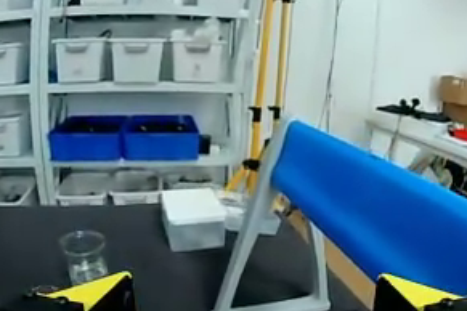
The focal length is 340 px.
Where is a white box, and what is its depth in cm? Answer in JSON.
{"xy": [191, 210], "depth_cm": 58.9}
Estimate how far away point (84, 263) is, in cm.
39.5
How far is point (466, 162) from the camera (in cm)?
159.7
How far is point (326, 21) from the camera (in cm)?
247.0
